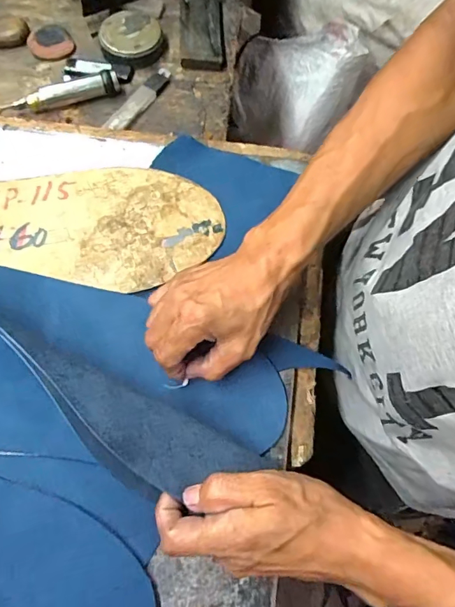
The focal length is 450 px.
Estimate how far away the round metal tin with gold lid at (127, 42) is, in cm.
55.8
